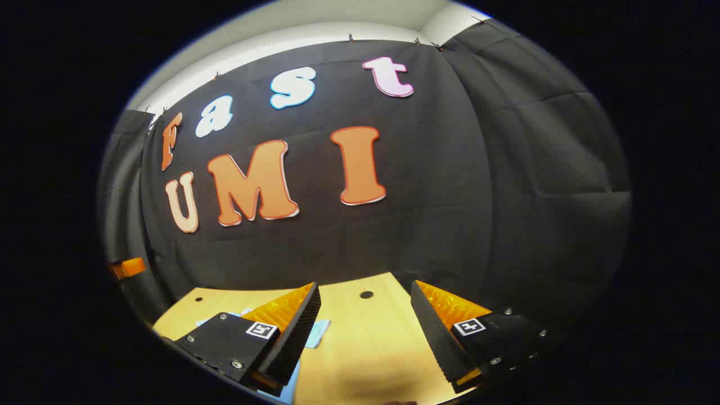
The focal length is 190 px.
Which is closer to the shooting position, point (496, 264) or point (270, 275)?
point (496, 264)

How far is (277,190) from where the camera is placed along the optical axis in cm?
57.4

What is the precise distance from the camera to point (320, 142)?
564mm

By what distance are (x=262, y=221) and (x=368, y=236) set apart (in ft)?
1.321

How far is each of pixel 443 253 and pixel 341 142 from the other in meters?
0.618

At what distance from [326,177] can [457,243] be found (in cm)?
57.3

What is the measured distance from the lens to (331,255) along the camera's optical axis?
2.185 ft

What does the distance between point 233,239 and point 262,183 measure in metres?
0.304

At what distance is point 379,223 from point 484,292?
1.988 feet

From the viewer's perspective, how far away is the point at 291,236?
2.046ft

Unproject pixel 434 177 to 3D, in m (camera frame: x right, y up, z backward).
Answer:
(0.281, 0.128, -0.637)

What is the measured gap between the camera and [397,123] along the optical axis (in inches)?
23.13

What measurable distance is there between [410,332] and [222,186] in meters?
0.820

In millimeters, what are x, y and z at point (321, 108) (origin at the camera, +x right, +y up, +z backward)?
(-139, 393, -536)

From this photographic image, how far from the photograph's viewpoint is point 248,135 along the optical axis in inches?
20.36

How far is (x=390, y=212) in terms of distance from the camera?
0.662 metres

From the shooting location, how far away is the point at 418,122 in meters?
0.596

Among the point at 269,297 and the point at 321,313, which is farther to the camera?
the point at 269,297

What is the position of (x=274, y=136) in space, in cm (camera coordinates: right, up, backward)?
(-30.1, 28.0, -53.3)

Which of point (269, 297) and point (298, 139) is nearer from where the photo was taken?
point (298, 139)

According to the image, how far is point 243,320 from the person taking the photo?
2.38 inches
